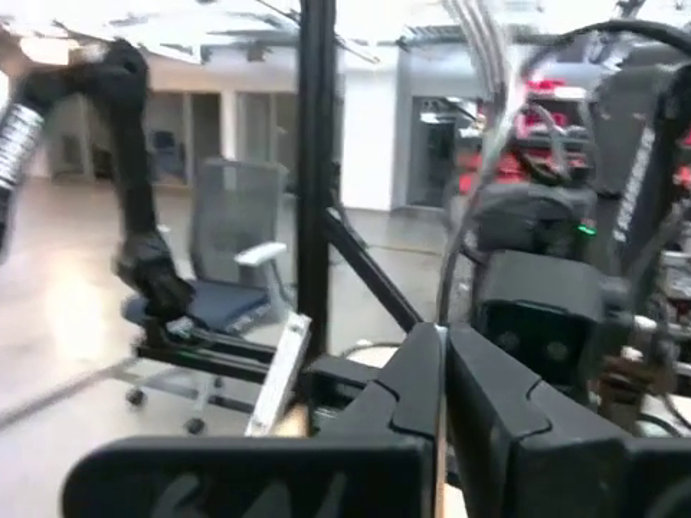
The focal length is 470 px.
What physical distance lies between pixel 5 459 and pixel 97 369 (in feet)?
2.373

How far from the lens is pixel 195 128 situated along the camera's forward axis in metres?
4.893

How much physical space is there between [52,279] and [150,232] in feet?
13.190

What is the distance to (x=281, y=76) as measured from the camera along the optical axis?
15.382ft

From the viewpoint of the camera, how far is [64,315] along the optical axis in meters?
3.279

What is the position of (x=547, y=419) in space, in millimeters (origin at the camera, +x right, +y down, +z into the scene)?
(27, 21, 59)

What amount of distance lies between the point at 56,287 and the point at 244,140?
2.131 meters

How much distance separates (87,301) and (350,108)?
10.186 feet

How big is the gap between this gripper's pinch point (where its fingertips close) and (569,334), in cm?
9.0

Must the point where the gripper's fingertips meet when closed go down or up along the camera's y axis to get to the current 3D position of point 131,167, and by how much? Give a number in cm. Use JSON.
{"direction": "up", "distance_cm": 14.0}

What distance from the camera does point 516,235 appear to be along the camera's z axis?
232mm

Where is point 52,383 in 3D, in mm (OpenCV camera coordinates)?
(-1411, 605, 2380)

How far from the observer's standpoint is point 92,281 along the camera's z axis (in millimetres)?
4048

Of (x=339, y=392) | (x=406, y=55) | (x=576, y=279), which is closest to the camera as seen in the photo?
(x=576, y=279)

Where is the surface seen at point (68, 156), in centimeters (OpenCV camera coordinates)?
(-294.1, -110.1, 524.8)

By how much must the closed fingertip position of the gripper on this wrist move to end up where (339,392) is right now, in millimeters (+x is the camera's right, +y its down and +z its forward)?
(-24, 41, 105)

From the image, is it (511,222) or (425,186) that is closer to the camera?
(511,222)

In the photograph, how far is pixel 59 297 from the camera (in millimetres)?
3635

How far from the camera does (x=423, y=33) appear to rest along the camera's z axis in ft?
15.424

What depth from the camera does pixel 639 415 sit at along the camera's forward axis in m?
0.457

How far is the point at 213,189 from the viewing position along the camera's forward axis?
2360 millimetres

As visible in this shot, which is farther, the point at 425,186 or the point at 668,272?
the point at 425,186

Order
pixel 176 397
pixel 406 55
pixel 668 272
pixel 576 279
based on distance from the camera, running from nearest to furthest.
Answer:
pixel 576 279 < pixel 668 272 < pixel 176 397 < pixel 406 55

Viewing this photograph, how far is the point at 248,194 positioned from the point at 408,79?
3148 mm

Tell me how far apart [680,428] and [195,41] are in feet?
17.111

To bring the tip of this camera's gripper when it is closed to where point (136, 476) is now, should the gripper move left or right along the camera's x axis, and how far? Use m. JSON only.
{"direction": "left", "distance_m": 0.037}

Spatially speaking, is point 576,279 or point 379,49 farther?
point 379,49
